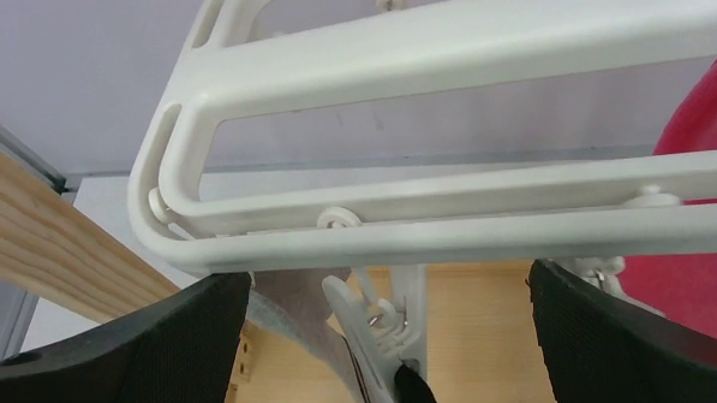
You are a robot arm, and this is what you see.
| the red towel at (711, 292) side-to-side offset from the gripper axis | 10.1 inches right. |
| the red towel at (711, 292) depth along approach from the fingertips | 4.1 inches. |
